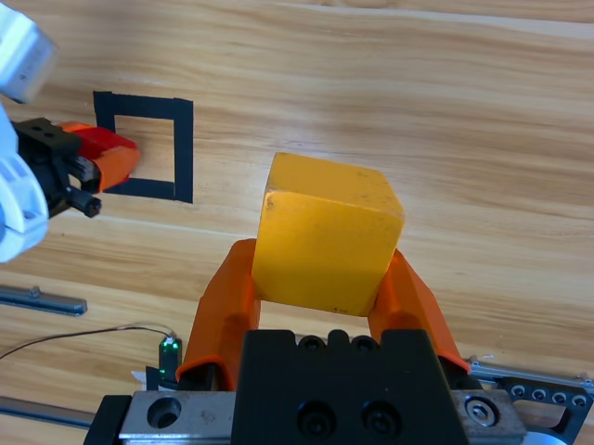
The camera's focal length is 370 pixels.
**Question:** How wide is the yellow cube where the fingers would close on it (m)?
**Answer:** Roughly 0.042 meters.

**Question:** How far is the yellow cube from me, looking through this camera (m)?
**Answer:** Roughly 0.109 meters.

